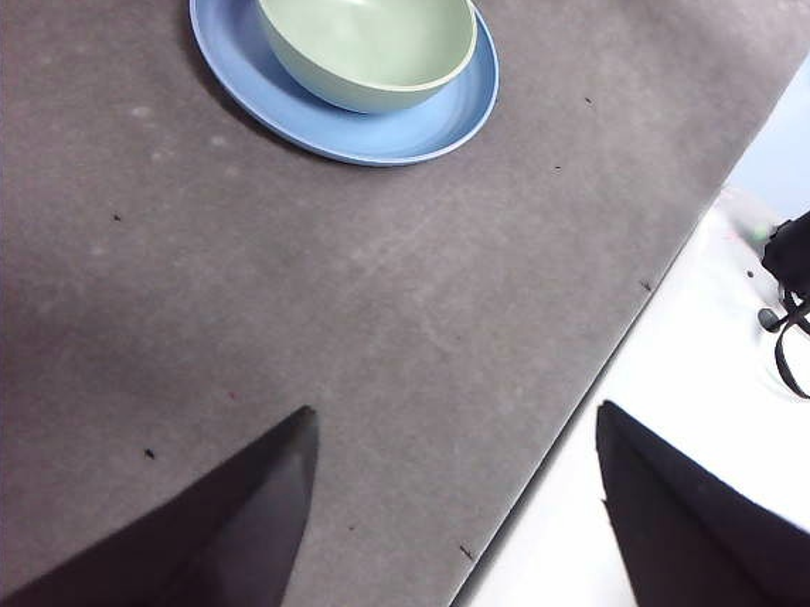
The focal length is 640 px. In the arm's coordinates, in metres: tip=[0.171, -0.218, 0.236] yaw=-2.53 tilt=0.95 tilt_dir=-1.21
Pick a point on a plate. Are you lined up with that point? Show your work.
Plate: at (419, 135)
Spot straight below the gripper: (313, 564)
Error right in the image ≈ 0.038 m
Error up in the image ≈ 0.263 m
Image right, in the arm's axes = (cos(yaw), sin(yaw)) = (cos(-2.53), sin(-2.53)) = (-0.819, -0.574)
Image up, in the arm's axes = (-sin(yaw), cos(yaw)) = (0.574, -0.819)
Move = error right * image right + error up * image up = 0.038 * (-0.819, -0.574) + 0.263 * (0.574, -0.819) = (0.120, -0.237) m
New position = tip + move = (0.171, -0.218) + (0.120, -0.237) = (0.291, -0.455) m
Length of the move = sqrt(0.120^2 + (-0.237)^2) = 0.266 m
Lined up (within 0.02 m)? 0.266 >= 0.02, so no
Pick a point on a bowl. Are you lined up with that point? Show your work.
Bowl: at (366, 12)
Spot straight below the gripper: (313, 564)
Error right in the image ≈ -0.008 m (measured parallel to the ground, though from here the point appears right of the landing spot)
Error up in the image ≈ 0.356 m
Image right, in the arm's axes = (cos(yaw), sin(yaw)) = (cos(-2.53), sin(-2.53)) = (-0.819, -0.574)
Image up, in the arm's axes = (-sin(yaw), cos(yaw)) = (0.574, -0.819)
Move = error right * image right + error up * image up = -0.008 * (-0.819, -0.574) + 0.356 * (0.574, -0.819) = (0.211, -0.287) m
New position = tip + move = (0.171, -0.218) + (0.211, -0.287) = (0.382, -0.505) m
Length of the move = sqrt(0.211^2 + (-0.287)^2) = 0.356 m
Lined up (within 0.02 m)? 0.356 >= 0.02, so no
